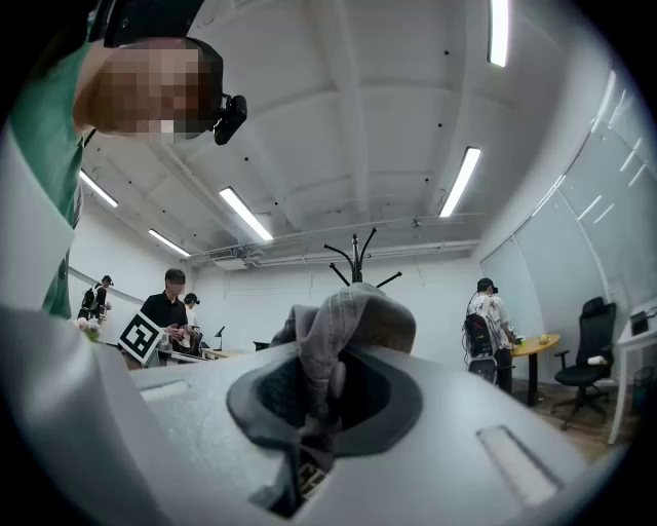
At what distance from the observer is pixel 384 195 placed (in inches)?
121.87

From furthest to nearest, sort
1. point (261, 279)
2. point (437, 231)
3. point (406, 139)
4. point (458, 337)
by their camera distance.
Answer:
point (261, 279)
point (437, 231)
point (458, 337)
point (406, 139)

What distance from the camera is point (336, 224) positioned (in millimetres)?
3625

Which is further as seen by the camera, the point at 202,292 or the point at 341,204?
the point at 202,292

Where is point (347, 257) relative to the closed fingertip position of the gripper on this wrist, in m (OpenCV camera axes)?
(0.102, -0.078, 0.700)

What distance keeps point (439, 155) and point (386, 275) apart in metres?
2.637

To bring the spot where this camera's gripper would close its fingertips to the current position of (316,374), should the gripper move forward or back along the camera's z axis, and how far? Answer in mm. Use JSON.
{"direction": "back", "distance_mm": 33}

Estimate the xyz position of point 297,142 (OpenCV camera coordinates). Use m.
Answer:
(-0.513, -1.914, 2.087)

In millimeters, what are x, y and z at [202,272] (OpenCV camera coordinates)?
(-4434, 372, 4542)

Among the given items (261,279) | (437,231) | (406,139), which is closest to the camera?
(406,139)

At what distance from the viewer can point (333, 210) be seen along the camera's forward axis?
3.487 meters

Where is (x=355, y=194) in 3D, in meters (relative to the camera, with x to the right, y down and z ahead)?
(0.547, -1.402, 3.046)

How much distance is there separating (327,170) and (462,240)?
3212mm

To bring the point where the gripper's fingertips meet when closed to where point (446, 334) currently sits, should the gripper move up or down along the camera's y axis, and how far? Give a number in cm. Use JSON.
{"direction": "down", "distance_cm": 138.9}

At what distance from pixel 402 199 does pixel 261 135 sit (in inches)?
119.87

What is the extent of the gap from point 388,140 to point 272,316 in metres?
4.218

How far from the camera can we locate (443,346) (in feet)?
7.903

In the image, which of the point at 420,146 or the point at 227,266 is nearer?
the point at 420,146

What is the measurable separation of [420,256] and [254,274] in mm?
4306

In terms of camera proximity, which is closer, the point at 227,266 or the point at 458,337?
the point at 458,337

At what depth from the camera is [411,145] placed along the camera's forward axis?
205.2 cm

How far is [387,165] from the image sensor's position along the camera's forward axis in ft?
8.062

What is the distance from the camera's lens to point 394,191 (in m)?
2.980

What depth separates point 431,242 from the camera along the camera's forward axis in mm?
2863

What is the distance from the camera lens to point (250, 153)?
2.121 metres

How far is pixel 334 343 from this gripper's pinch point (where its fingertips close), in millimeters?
31

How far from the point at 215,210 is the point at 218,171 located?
89.0cm
